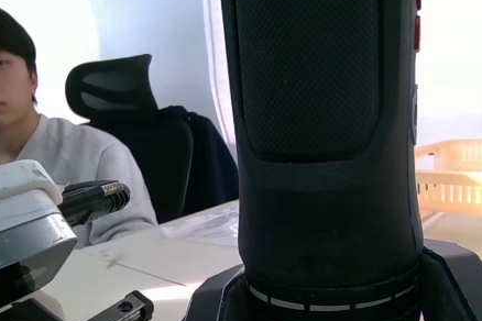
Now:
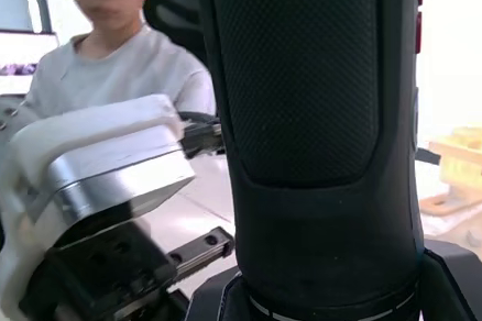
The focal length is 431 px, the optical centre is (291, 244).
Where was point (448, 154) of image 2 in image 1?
hidden
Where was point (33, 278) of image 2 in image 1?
out of view
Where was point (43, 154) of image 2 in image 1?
out of view
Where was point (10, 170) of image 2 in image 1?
out of view
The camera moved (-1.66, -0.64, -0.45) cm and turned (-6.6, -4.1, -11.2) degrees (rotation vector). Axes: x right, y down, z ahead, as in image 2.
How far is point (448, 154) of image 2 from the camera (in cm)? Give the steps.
Match in image 1: hidden, so can't triangulate
Estimated depth ≈ 48.8 cm
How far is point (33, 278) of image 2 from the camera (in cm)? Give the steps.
Match in image 1: out of view, so can't triangulate
Estimated depth ≈ 14.0 cm
